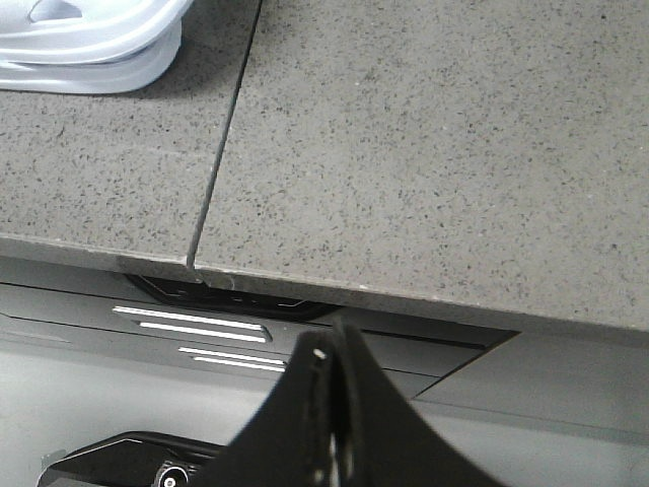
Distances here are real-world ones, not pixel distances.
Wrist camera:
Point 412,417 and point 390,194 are 8.8 inches apart.
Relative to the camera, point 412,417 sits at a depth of 3.0 inches.
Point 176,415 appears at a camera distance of 41.4 inches.
